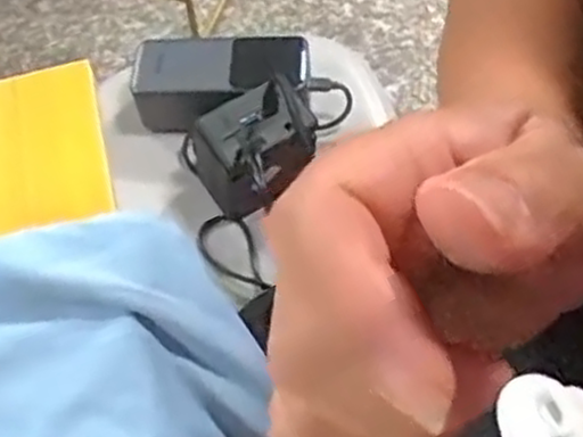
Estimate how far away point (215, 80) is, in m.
0.576
